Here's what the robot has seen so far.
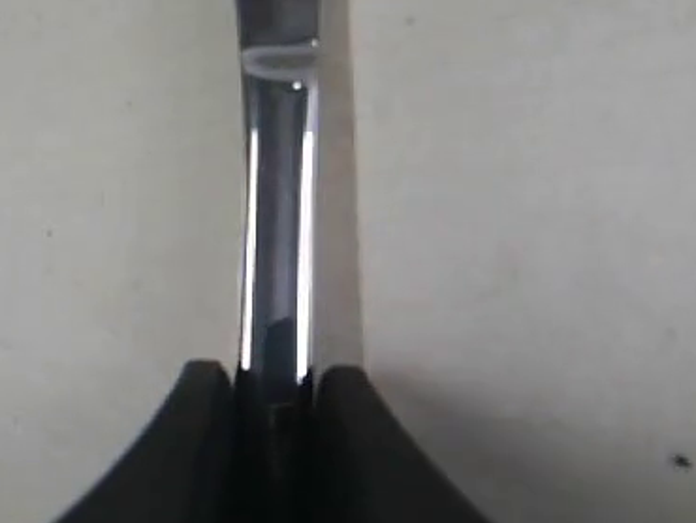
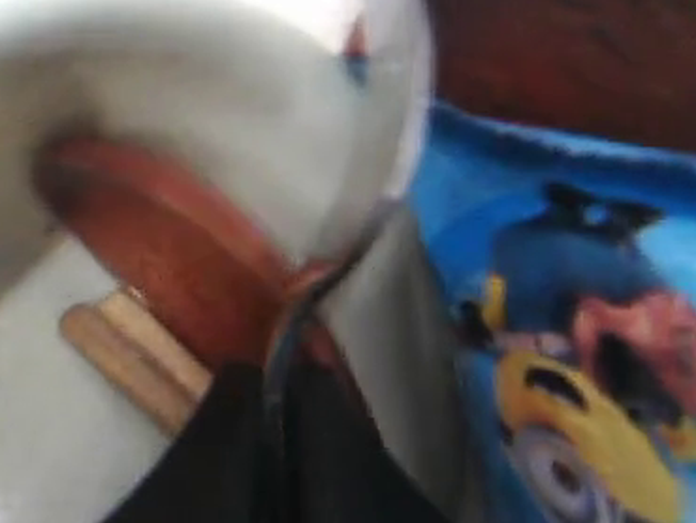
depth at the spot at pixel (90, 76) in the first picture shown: 16.3 cm
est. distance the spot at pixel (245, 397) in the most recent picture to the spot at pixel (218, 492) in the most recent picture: 2.2 cm
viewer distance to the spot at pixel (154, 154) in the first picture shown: 15.5 cm
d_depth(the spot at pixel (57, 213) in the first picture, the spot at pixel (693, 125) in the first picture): 5.3 cm
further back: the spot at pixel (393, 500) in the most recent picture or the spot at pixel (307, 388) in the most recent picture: the spot at pixel (307, 388) in the most recent picture
